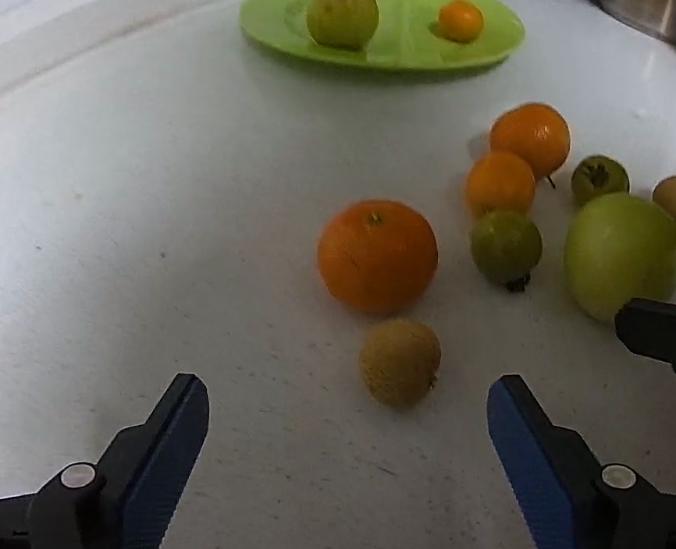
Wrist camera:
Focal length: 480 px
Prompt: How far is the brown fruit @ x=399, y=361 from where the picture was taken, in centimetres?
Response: About 13.9 cm.

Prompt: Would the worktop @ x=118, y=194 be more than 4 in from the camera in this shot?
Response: Yes.

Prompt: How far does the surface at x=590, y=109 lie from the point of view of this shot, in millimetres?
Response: About 276 mm.

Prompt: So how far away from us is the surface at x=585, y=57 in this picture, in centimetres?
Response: About 33.1 cm.

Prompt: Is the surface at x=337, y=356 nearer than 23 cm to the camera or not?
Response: Yes.

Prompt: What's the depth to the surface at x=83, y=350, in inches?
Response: About 6.4 in.

